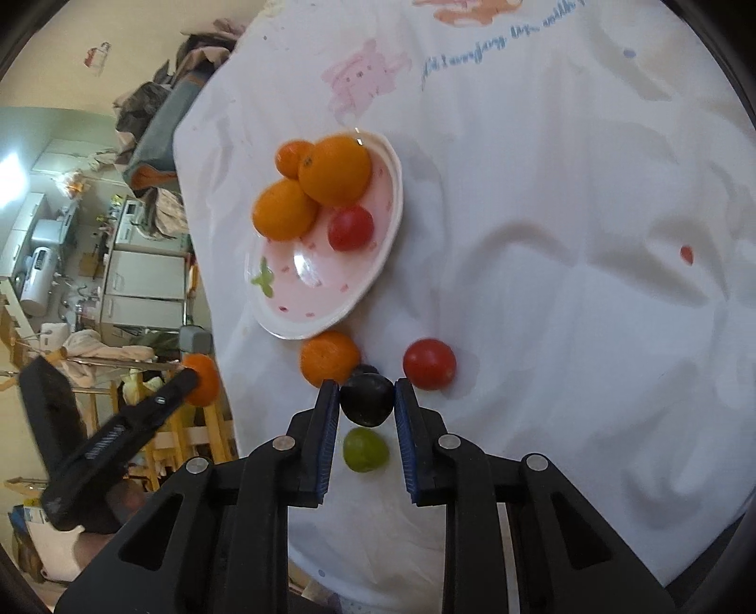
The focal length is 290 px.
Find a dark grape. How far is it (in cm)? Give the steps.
Pixel: (367, 399)
Edges: (347, 380), (388, 417)
Span in the image = √((388 - 347)² + (417 - 380)²) = 55 px
Real span ≈ 2.3 cm
Distance from the camera = focal length × real span / span in the image = 290 × 2.3 / 55 = 12.1 cm
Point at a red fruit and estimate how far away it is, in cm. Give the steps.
Pixel: (429, 364)
Edges: (402, 364), (456, 364)
Span in the image = 456 - 402 = 54 px
Real span ≈ 3.1 cm
Distance from the camera = focal length × real span / span in the image = 290 × 3.1 / 54 = 16.6 cm
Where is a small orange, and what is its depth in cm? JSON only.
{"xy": [330, 358], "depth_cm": 19.9}
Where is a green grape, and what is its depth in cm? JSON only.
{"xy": [365, 450], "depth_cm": 17.7}
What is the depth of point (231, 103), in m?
0.441
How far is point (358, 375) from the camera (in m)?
0.123
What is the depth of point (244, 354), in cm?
28.7
